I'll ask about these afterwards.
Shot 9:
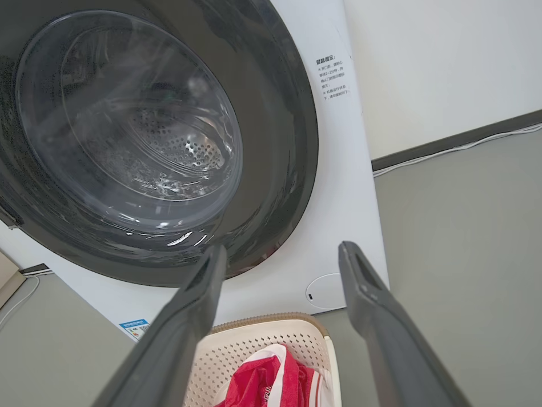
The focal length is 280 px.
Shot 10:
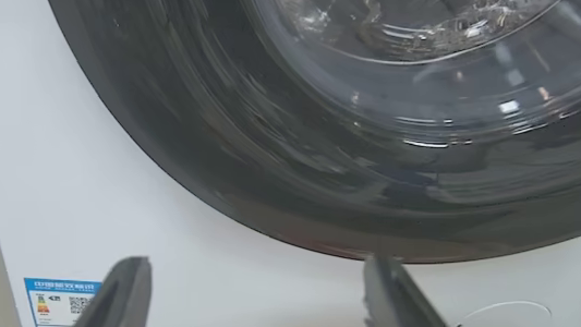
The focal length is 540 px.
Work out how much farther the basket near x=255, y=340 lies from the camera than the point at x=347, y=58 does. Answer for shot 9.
16.6 centimeters
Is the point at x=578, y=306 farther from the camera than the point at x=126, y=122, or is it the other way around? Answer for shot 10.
The point at x=578, y=306
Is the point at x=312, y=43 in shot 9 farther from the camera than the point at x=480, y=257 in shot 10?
No
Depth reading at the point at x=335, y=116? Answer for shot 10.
38.6 centimeters
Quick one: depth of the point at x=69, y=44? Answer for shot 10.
32.9 centimeters
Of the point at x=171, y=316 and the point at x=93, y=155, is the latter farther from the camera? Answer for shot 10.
No
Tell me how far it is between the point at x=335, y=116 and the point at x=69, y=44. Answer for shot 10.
18.2 centimeters
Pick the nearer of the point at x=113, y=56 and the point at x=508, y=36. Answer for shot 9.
The point at x=113, y=56
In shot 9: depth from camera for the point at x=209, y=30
27.7 centimeters
